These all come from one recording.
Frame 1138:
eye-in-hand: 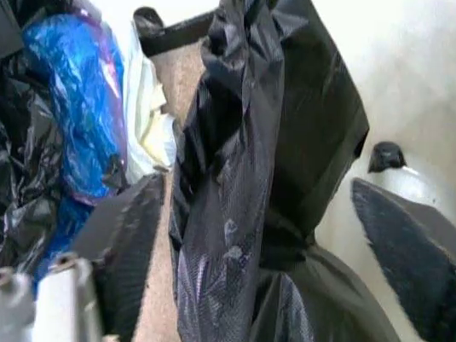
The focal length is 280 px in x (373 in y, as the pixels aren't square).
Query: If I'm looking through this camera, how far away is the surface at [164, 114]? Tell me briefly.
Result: 65.1 cm, roughly.
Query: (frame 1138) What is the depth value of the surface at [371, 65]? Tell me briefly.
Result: I'd say 43.2 cm.
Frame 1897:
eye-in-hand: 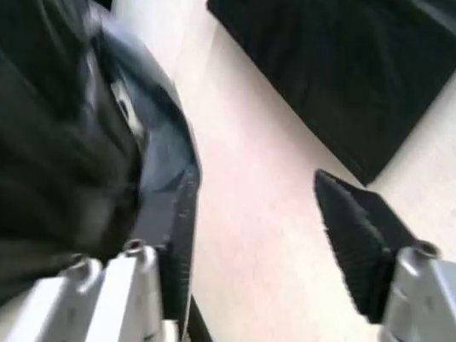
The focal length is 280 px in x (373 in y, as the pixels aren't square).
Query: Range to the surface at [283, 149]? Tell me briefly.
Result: Close to 37.1 cm.
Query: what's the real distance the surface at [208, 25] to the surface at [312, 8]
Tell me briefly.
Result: Just about 20.9 cm.
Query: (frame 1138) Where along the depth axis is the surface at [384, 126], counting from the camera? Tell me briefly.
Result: 39.7 cm.
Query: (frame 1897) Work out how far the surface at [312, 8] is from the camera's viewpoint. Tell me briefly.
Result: Its depth is about 30.6 cm.
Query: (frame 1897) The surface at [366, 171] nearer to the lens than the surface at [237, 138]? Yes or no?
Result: yes
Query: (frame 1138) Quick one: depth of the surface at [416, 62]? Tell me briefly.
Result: It's about 40.3 cm away.
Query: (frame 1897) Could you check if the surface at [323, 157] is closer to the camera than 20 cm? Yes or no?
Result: no
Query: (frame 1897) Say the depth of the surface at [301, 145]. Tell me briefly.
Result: I'd say 35.0 cm.
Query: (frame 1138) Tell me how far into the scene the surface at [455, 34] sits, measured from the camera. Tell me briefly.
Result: 38.9 cm or so.
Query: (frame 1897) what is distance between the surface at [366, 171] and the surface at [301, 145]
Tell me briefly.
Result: Estimated: 8.9 cm.
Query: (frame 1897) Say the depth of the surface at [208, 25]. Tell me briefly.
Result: 46.7 cm from the camera.
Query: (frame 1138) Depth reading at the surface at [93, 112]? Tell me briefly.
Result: Looks like 52.2 cm.
